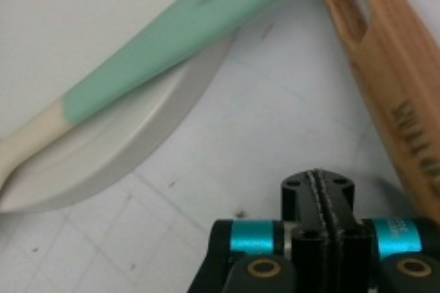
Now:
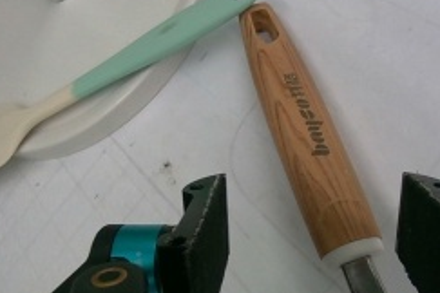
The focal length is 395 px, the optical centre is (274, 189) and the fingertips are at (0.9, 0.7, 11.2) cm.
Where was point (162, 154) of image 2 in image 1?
[227, 198]
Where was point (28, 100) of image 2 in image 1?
out of view
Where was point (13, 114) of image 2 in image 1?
out of view
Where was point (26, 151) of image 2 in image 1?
[10, 207]
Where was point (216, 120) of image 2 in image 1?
[313, 137]
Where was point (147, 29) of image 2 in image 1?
out of view
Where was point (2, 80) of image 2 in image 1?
out of view
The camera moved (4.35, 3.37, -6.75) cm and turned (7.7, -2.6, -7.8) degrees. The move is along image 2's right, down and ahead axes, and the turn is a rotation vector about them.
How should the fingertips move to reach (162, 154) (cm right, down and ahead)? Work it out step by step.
Match in image 1: (227, 198)
Lens distortion: small
With the camera's turn undone = (227, 198) rotated by (-7.7, 2.6, 7.8) degrees = (240, 246)
Disparity in y = 246 - 154 = 92 px
Pixels from centre = 246 - 189 = 57 px
Depth = (focal length * move down - pixels from centre * move ahead) / disparity = (395 * 3.37 - 57 * (-6.75)) / 92 = (1331.15 - (-384.75)) / 92 = 1715.9 / 92 = 18.7 cm
Right of the camera = (x - centre x) * depth / focal length = (162 - 274) * 18.7 / 395 = -5.3 cm
Down from the camera = (y - centre y) * depth / focal length = (154 - 189) * 18.7 / 395 = -1.7 cm
Offset = (right, down, depth) - fingertips = (-5.3, -1.7, 18.7) - (0.9, 0.7, 11.2) = (-6.2, -2.4, 7.5) cm
Is that point where the fingertips would close? no
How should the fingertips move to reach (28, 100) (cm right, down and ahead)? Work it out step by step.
Match in image 1: out of view, so can't triangulate
Estimated depth ~ 22.2 cm
Right of the camera ~ -14.0 cm
Down from the camera ~ -5.0 cm
Offset = (right, down, depth) - fingertips = (-14.0, -5.0, 22.2) - (0.9, 0.7, 11.2) = (-14.9, -5.7, 11.0) cm
Is that point where the fingertips would close? no
